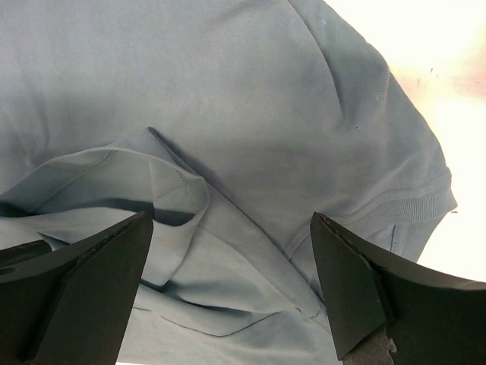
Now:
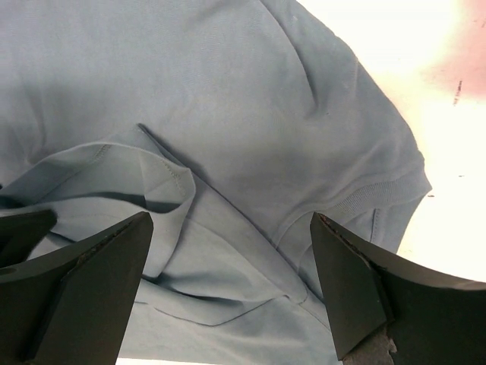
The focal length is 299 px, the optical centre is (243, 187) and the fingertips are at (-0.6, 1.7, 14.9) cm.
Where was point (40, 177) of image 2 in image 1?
[43, 180]
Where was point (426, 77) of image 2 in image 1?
[459, 89]
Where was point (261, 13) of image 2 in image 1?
[289, 15]
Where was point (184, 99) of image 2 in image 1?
[198, 103]
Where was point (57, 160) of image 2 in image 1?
[61, 163]
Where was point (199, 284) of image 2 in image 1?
[207, 294]
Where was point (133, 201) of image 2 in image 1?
[140, 209]
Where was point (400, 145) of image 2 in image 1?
[429, 161]
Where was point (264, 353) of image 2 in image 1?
[272, 363]
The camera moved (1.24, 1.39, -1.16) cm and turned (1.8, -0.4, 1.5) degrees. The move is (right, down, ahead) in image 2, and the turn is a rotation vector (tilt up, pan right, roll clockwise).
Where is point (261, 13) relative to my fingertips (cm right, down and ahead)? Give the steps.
Match in image 1: (289, 15)
Lens distortion: small
Corrected for the turn = (289, 15) rotated by (-1.8, 0.4, -1.5) degrees = (286, 26)
Disparity in x = 286 - 261 = 25 px
Pixels from centre = 286 - 243 = 43 px
Depth = (focal length × move right - pixels from centre × move ahead) / disparity = (299 × 1.24 - 43 × (-1.16)) / 25 = (370.76 - (-49.88)) / 25 = 420.64 / 25 = 16.8 cm
Right of the camera = (x - centre x) × depth / focal length = (261 - 243) × 16.8 / 299 = 1.0 cm
Down from the camera = (y - centre y) × depth / focal length = (13 - 187) × 16.8 / 299 = -9.8 cm
From the fingertips = (right, down, depth) - fingertips = (1.0, -9.8, 16.8) - (-0.6, 1.7, 14.9) = (1.6, -11.5, 1.9) cm
Would the fingertips close on that exact spot? no
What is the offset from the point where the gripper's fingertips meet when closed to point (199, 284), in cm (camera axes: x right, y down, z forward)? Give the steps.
Match in image 1: (207, 294)
Lens distortion: small
Corrected for the turn = (207, 294) rotated by (-1.8, 0.4, -1.5) degrees = (212, 306)
Disparity in y = 306 - 284 = 22 px
Pixels from centre = 306 - 187 = 119 px
Depth = (focal length × move down - pixels from centre × move ahead) / disparity = (299 × 1.39 - 119 × (-1.16)) / 22 = (415.61 - (-138.04)) / 22 = 553.65 / 22 = 25.2 cm
Right of the camera = (x - centre x) × depth / focal length = (199 - 243) × 25.2 / 299 = -3.7 cm
Down from the camera = (y - centre y) × depth / focal length = (284 - 187) × 25.2 / 299 = 8.2 cm
From the fingertips = (right, down, depth) - fingertips = (-3.7, 8.2, 25.2) - (-0.6, 1.7, 14.9) = (-3.1, 6.5, 10.3) cm
Would the fingertips close on that exact spot? no
